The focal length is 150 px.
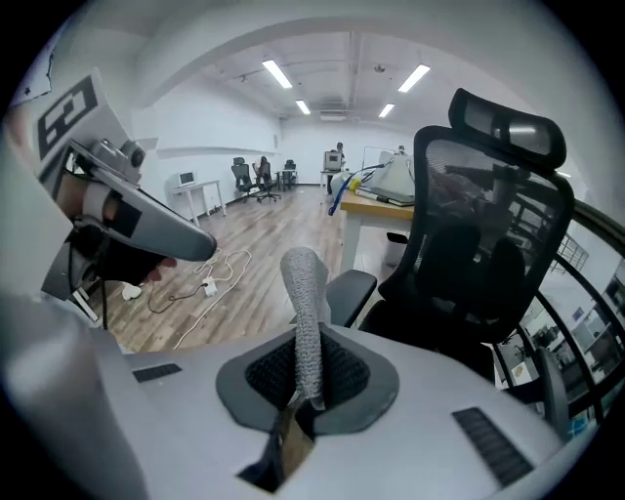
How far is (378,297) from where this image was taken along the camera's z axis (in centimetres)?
104.6

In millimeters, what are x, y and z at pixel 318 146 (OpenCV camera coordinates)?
(127, -3877, 4720)

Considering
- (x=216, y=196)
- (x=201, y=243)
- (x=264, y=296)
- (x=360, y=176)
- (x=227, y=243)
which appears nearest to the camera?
(x=201, y=243)

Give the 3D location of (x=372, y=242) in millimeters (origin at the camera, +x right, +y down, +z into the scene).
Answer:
(721, -121, 1777)

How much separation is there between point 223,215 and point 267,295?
8.375ft

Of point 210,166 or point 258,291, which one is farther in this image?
point 210,166

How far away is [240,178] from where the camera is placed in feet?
10.792

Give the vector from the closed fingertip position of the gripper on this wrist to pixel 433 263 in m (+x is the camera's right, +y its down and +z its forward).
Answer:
(0.330, -0.023, 0.233)

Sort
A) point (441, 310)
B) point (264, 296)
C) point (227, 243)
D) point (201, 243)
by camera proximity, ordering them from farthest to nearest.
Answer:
point (227, 243)
point (264, 296)
point (441, 310)
point (201, 243)

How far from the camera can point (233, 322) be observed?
0.844m

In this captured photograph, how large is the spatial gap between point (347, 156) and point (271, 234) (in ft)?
14.544

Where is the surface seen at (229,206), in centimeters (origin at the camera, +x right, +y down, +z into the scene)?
(-222.1, -117.7, 336.7)

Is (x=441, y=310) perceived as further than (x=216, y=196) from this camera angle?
No

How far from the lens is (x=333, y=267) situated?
1369 millimetres

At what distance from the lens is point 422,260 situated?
1.166 feet

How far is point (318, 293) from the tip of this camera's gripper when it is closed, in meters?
0.024

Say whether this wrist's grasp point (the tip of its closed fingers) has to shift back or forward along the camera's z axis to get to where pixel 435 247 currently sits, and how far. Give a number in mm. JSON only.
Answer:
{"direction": "forward", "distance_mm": 224}

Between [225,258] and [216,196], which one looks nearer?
[225,258]

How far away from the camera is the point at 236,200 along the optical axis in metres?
3.673

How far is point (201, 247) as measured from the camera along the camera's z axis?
9.3 centimetres

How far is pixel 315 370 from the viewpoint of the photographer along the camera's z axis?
0.228 feet

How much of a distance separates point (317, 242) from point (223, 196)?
9.745 ft

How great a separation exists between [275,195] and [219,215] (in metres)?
1.639

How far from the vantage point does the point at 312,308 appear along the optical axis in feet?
0.317

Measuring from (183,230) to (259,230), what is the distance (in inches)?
84.34

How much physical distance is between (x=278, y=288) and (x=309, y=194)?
374.5 cm

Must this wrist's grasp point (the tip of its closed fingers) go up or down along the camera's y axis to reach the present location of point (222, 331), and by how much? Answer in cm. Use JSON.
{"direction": "down", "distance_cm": 45.5}
